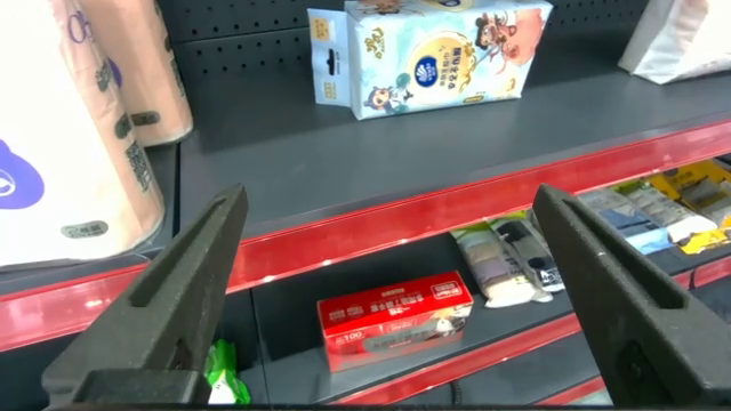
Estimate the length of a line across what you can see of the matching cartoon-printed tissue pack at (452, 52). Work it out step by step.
Physical size ~ 24.4 cm
Endpoints: (313, 63), (535, 47)
Size in the image = sqrt((535 - 313)**2 + (63 - 47)**2) = 223 px
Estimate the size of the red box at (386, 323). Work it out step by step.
Physical size ~ 23.2 cm
Endpoints: (325, 337), (472, 304)
Size in the image = sqrt((472 - 325)**2 + (337 - 304)**2) = 151 px
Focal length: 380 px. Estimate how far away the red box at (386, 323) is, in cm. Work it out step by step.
Distance = focal length * physical size / size in the image = 380 * 23.2 / 151 = 58.4 cm
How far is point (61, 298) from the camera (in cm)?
28.5
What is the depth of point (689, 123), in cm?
40.6
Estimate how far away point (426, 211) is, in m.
0.332
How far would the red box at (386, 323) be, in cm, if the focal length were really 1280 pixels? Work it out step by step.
Distance = focal length * physical size / size in the image = 1280 * 23.2 / 151 = 196.7 cm
